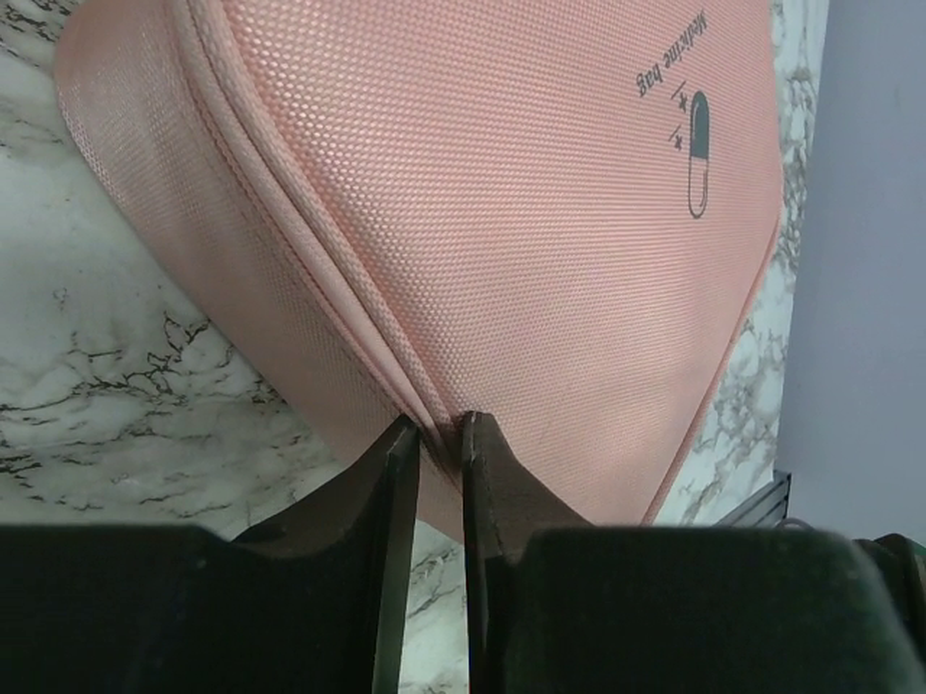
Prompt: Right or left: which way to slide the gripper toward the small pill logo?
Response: right

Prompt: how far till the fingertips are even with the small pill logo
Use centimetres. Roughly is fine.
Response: 10 centimetres

